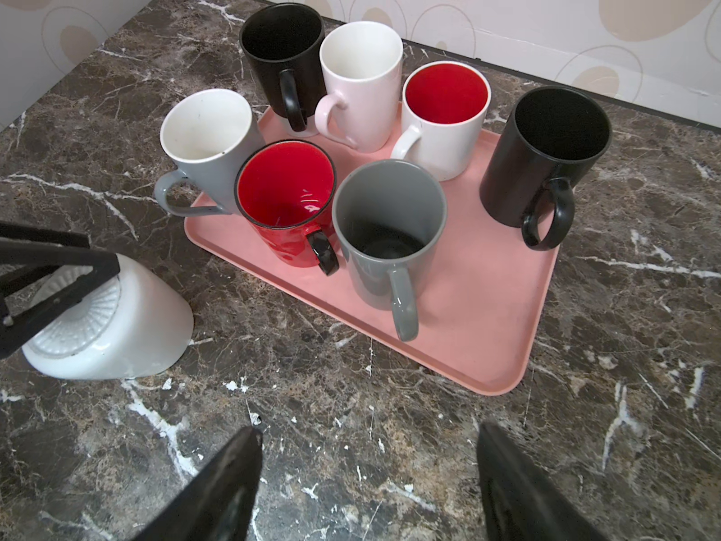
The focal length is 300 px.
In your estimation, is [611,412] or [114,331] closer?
[114,331]

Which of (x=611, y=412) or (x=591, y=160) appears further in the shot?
(x=611, y=412)

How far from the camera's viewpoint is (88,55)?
21.25 inches

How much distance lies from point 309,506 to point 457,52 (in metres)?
0.571

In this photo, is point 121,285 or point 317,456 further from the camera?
point 317,456

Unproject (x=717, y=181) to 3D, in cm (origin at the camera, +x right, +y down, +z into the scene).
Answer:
(39.9, -9.3, 32.8)

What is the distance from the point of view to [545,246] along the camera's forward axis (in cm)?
26.6

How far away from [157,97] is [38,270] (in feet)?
1.036

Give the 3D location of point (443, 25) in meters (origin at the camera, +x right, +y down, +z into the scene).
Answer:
(0.124, -0.341, 0.445)

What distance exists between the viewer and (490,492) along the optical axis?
83mm

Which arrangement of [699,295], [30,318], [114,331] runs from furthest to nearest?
[699,295], [114,331], [30,318]

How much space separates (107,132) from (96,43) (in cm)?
26.2

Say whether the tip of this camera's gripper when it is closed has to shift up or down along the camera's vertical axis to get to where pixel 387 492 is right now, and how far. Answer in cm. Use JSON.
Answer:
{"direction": "down", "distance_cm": 11.8}

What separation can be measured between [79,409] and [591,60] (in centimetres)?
69.6

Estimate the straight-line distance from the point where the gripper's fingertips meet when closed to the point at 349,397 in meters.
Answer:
0.189

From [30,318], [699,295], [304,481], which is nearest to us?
[30,318]

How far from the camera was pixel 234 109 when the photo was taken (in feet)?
0.937

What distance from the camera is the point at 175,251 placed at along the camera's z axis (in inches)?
13.62

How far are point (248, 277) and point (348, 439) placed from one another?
0.181 meters

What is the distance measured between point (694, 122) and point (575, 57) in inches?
6.53

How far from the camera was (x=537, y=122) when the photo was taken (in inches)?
11.25

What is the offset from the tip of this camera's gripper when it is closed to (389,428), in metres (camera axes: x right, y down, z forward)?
(0.023, 0.078, 0.168)

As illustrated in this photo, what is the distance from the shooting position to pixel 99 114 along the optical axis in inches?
17.26

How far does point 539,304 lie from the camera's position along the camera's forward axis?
0.920 feet

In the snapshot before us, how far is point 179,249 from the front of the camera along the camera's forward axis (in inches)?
13.66

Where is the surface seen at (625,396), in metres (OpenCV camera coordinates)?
(0.231, 0.102, 0.259)

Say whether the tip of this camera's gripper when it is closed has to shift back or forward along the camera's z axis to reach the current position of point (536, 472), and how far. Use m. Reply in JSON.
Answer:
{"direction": "back", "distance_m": 0.024}
